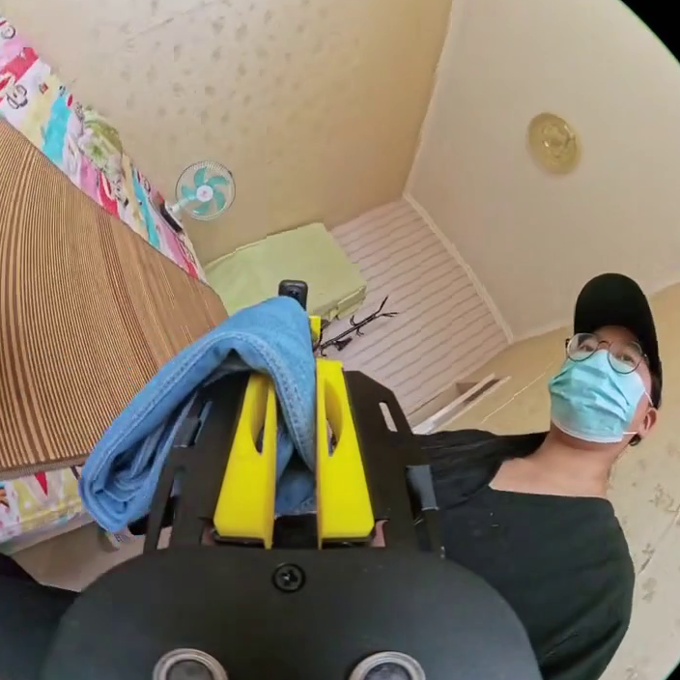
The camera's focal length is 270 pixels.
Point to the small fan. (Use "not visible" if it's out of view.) (203, 190)
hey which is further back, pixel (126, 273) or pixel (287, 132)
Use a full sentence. Of pixel (126, 273) and pixel (287, 132), the camera is farther from pixel (287, 132).
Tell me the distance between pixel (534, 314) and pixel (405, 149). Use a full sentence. A straight line from pixel (534, 314) to pixel (405, 149) would be 2.08m long.
